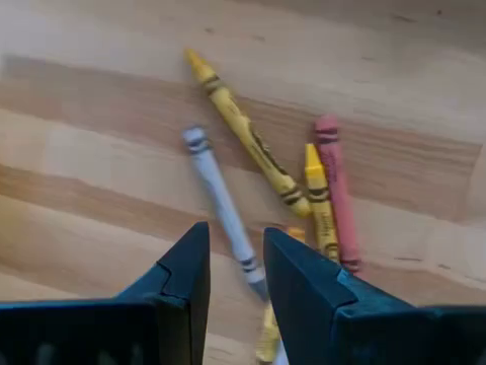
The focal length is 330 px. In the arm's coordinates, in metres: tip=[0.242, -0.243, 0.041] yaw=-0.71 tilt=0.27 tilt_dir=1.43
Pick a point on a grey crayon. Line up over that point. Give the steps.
Grey crayon: at (218, 208)
Spot straight below the gripper: (250, 207)
Error right in the image ≈ -0.016 m
Error up in the image ≈ -0.001 m
Image right, in the arm's axes = (cos(yaw), sin(yaw)) = (cos(-0.71), sin(-0.71)) = (0.758, -0.652)
Image up, in the arm's axes = (-sin(yaw), cos(yaw)) = (0.652, 0.758)
Move = error right * image right + error up * image up = -0.016 * (0.758, -0.652) + (-0.001) * (0.652, 0.758) = (-0.013, 0.010) m
Target = tip + move = (0.242, -0.243) + (-0.013, 0.010) = (0.229, -0.233) m
Length of the move = sqrt((-0.013)^2 + 0.010^2) = 0.016 m
Lined up before moving (within 0.02 m)? 0.016 < 0.02, so yes
